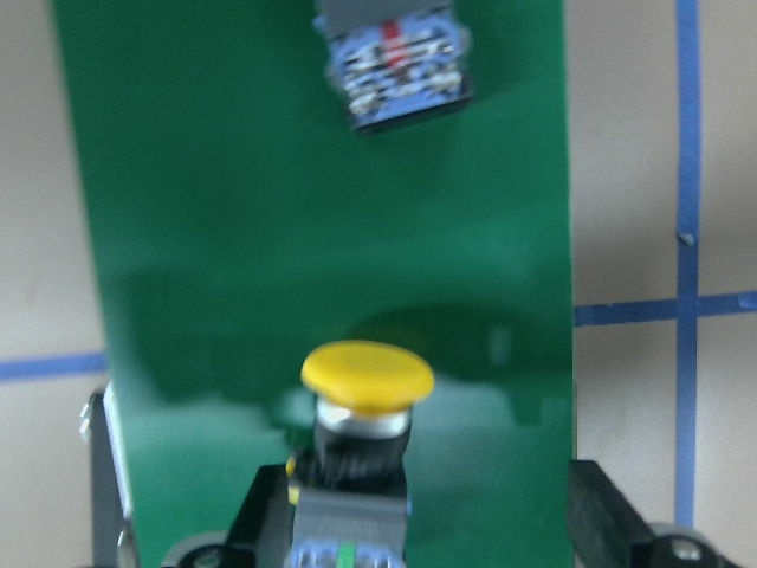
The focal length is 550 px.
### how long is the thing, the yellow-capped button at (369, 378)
My estimate is 4.4 cm.

